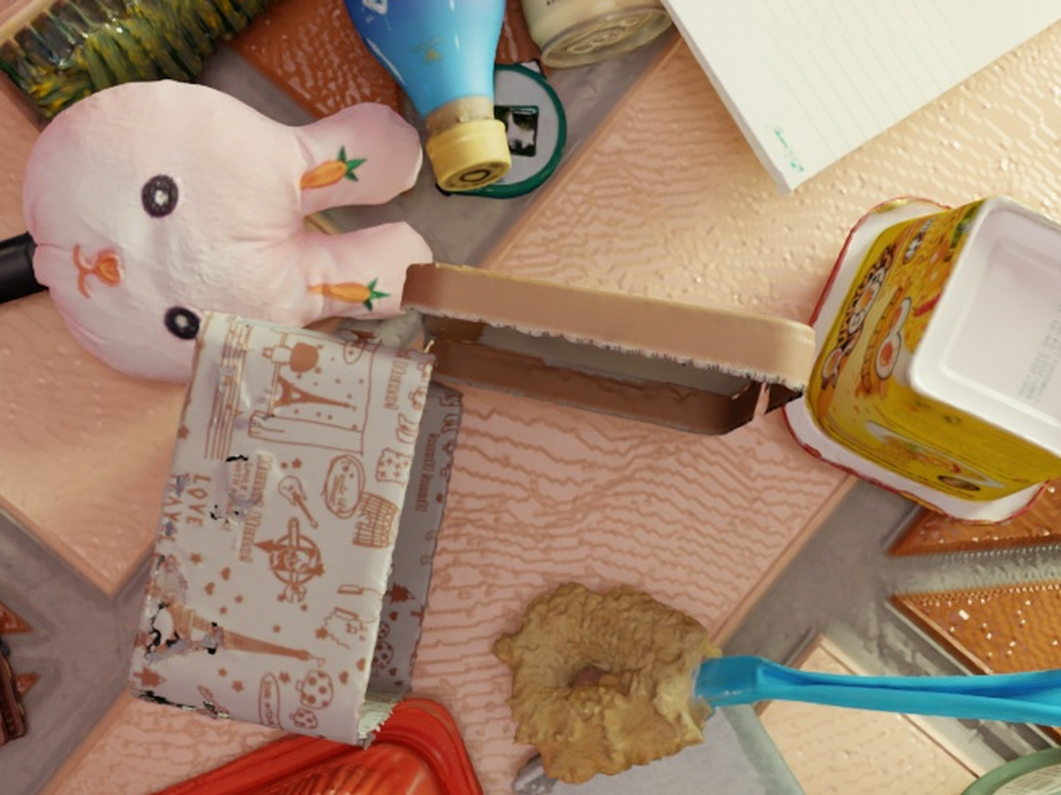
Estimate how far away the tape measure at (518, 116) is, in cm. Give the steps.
Edges: (532, 64), (474, 196)
Real size ~ 6.0 cm
Apparent size = sqrt((532 - 474)**2 + (196 - 64)**2) = 144 px
Focal length ~ 1490 px
Depth = focal length * real size / apparent size = 1490 * 6.0 / 144 = 62.1 cm
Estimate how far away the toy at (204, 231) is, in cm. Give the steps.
Edges: (30, 257), (434, 257)
Real size ~ 16.1 cm
Apparent size = 434 - 30 = 404 px
Depth = focal length * real size / apparent size = 1490 * 16.1 / 404 = 59.4 cm
